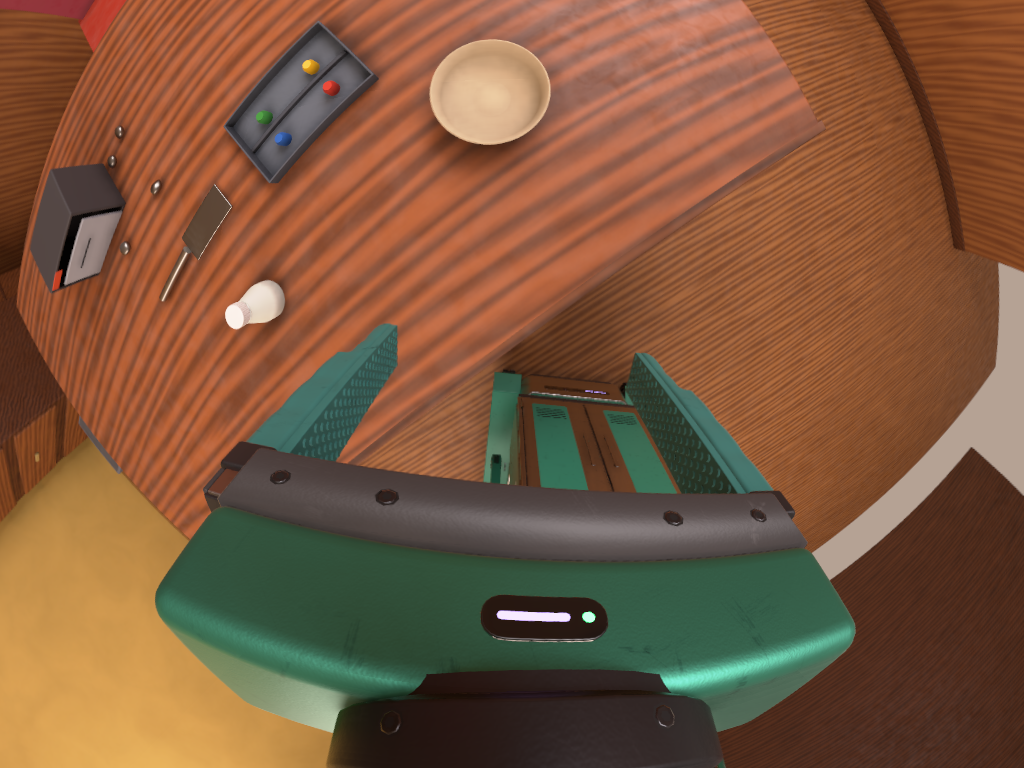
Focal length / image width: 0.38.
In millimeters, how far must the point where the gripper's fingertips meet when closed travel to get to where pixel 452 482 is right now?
136

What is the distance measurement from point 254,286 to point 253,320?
5.1cm

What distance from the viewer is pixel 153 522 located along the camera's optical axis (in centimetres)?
162.5

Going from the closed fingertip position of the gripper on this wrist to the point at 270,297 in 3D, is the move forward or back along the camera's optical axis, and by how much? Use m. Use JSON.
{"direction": "forward", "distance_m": 0.230}

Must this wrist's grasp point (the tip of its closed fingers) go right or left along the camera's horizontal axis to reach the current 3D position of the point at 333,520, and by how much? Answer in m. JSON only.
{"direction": "left", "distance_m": 0.034}

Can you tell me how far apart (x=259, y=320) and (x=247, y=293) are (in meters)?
0.040

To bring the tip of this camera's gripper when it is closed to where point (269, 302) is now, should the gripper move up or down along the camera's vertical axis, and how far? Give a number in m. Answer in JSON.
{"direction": "up", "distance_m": 0.094}

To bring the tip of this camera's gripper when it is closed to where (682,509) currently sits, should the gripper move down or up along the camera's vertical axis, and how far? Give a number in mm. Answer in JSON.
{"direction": "down", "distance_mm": 41}

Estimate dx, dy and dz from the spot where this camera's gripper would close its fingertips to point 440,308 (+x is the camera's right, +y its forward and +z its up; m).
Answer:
(-0.094, 0.278, 0.083)

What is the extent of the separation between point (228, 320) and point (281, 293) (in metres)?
0.090

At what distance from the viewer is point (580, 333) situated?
1.317m

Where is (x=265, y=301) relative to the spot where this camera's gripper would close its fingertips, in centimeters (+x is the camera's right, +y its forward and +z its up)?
(-32.5, 22.2, 9.4)

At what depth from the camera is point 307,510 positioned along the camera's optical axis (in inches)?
2.48

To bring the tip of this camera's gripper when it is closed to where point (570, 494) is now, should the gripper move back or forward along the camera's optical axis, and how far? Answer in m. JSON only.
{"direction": "back", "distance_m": 0.130}

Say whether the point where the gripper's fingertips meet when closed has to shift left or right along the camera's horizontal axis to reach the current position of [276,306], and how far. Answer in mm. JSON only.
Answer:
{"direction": "left", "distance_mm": 320}

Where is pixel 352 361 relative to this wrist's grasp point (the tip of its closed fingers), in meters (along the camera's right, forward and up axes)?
(-0.067, -0.059, -0.005)

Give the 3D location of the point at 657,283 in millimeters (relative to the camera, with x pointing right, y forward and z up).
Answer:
(498, 1236, 344)

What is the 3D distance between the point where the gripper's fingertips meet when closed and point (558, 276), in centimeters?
29.2

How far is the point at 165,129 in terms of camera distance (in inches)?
13.24

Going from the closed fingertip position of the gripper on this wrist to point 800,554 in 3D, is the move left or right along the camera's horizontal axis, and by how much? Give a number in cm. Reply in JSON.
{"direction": "right", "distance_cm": 6.0}
